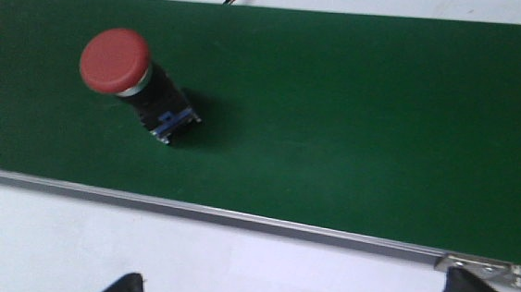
What distance separates the red button from the camera?
23.1 centimetres
Please work out how wide the red button is.
3.6 centimetres
I'd like the distance from the camera to the green conveyor belt.
27.4 centimetres
